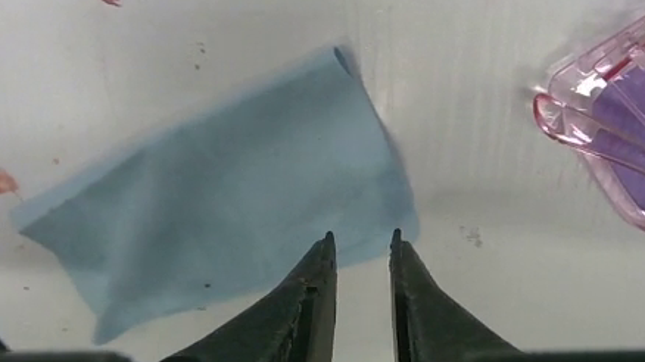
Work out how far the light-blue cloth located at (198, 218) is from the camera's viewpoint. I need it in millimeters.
Maybe 201 mm.
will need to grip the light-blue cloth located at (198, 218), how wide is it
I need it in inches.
Best guess: 2.5 in.
